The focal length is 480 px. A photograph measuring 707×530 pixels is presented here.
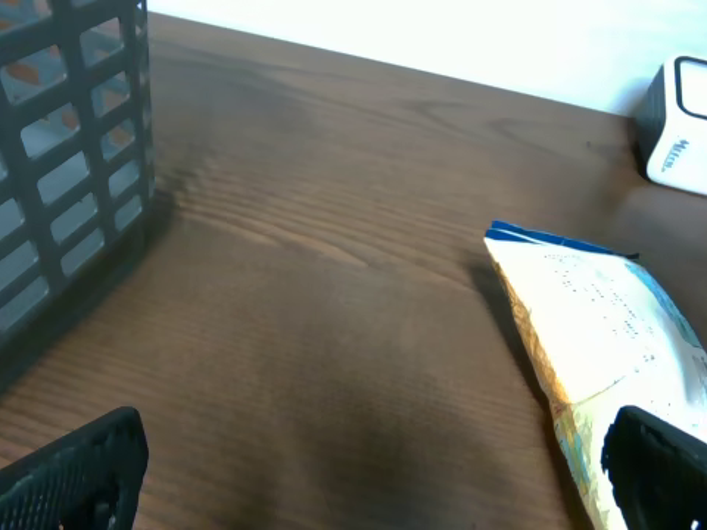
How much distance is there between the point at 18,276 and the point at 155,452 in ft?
0.32

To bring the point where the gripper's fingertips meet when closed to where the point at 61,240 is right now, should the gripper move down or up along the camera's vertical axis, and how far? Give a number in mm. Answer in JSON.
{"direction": "up", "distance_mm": 45}

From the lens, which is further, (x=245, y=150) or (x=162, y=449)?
(x=245, y=150)

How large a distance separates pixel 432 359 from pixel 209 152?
0.798 feet

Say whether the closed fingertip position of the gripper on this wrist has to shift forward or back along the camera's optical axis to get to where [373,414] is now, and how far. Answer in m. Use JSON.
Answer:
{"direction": "forward", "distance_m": 0.153}

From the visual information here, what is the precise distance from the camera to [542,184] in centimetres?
41.9

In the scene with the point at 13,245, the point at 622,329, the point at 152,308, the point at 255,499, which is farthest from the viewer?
the point at 152,308

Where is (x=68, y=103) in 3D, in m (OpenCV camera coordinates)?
(-0.112, -0.064, 0.191)

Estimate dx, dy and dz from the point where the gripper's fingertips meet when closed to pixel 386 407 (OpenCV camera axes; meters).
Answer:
(0.015, 0.041, 0.156)

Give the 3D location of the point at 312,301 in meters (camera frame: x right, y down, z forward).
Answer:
(-0.025, 0.022, 0.295)

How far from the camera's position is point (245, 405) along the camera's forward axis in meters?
0.24

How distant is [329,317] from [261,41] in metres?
0.40

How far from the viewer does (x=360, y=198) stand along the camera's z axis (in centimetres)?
37.1

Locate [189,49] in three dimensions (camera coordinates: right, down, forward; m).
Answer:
(-0.174, -0.229, 0.512)

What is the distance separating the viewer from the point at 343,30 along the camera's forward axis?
21.48 inches

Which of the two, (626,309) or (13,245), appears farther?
(626,309)

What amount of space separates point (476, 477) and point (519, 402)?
0.174ft

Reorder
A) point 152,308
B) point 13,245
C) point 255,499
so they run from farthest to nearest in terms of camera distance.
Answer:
point 152,308 > point 255,499 > point 13,245

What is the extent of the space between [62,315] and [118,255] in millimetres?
43

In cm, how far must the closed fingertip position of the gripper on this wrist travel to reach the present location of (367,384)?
16.7

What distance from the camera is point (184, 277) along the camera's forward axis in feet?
0.97

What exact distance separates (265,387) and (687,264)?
0.34 m

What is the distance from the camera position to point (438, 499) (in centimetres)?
22.1

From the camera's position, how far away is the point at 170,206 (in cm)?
33.7

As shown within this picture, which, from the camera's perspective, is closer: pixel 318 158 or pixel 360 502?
pixel 360 502

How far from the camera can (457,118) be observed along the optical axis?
482 mm

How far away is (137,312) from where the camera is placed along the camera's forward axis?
0.27m
